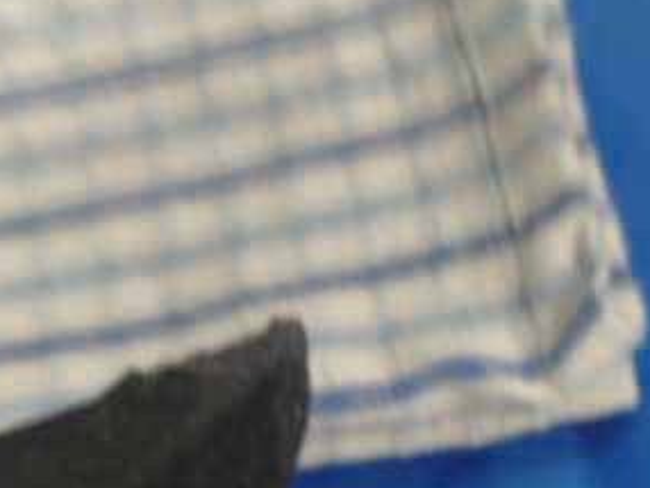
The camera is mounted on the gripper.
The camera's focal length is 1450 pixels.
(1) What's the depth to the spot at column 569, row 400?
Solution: Its depth is about 26.7 cm.
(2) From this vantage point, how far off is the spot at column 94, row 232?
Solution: Depth: 29.0 cm.
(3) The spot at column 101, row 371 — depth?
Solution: Around 27.8 cm.
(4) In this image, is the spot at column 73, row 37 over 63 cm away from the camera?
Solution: No.
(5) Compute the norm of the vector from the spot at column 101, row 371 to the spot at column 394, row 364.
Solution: Estimated: 5.7 cm.
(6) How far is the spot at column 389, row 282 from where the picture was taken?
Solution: Estimated at 27.7 cm.
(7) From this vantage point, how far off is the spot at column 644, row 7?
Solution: 30.1 cm from the camera.
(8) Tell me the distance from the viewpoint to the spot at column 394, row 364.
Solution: It's roughly 26.8 cm from the lens.
